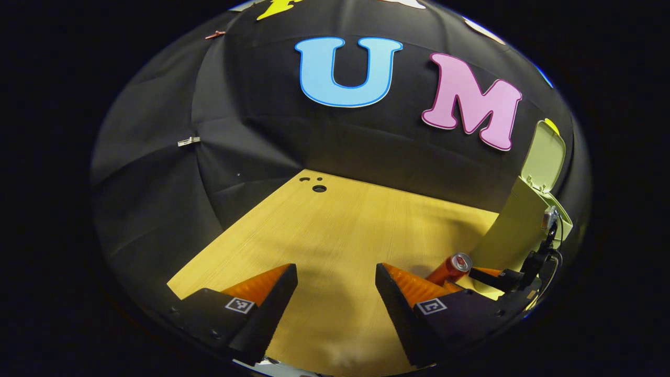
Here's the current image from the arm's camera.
### Tell me how far into the scene the spot at 226,113 sits, measured from the camera.
(A) 163.5cm (B) 111.6cm (C) 52.0cm (D) 76.2cm
(C)

### Please compare the spot at 251,241 and the spot at 320,303 and say which is nearer to the camera.
(A) the spot at 251,241 (B) the spot at 320,303
(B)

### Along the viewing direction, how far away is the spot at 312,173?
(A) 75.3cm (B) 137.8cm (C) 41.1cm
(A)

### Where along the depth axis is the spot at 387,168, counting from the camera?
(A) 58.4cm (B) 27.9cm
(A)

### Find the depth of the spot at 353,300.
(A) 56.2cm (B) 26.7cm
(B)

### Give me the depth of the spot at 268,310.
(A) 35.1cm (B) 3.6cm (C) 16.4cm (D) 7.6cm
(D)

### Estimate the distance that separates the spot at 268,310 and the spot at 251,241.
(A) 57.5cm (B) 34.4cm
(B)

### Could you tell me how far apart the spot at 312,173 and the spot at 226,113 really are?
(A) 50.4cm (B) 28.5cm
(A)

